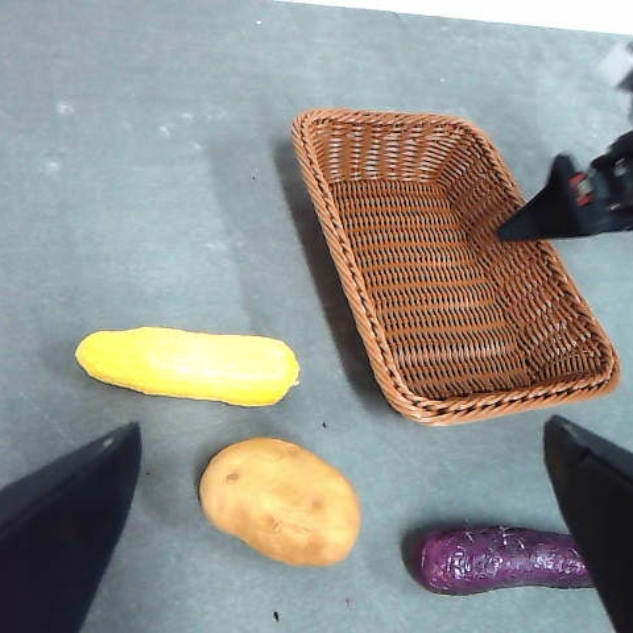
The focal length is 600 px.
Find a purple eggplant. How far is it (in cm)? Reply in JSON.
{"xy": [459, 561], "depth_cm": 35.0}
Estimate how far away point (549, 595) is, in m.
0.396
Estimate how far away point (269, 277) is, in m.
0.479
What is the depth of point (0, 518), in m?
0.088
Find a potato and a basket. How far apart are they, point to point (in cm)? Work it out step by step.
Potato: pixel (269, 491), depth ≈ 32.2 cm
Basket: pixel (476, 326), depth ≈ 50.5 cm
Offset in the image plane ≈ 17.4 cm
Depth offset = 50.5 - 32.2 = 18.3 cm
Total distance = √(offset in the image plane² + depth offset²) = √(17.4² + 18.3²) = 25.3 cm
